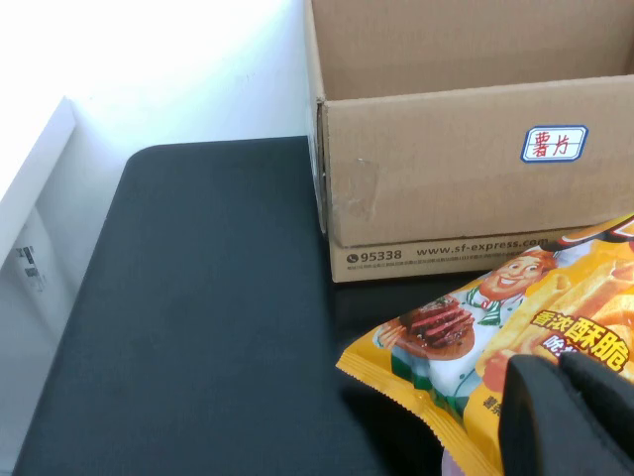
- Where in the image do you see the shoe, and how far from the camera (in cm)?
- not in view
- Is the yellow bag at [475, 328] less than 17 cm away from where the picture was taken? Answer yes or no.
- no
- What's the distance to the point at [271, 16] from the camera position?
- ~55 cm
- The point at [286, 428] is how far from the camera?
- ~35 cm
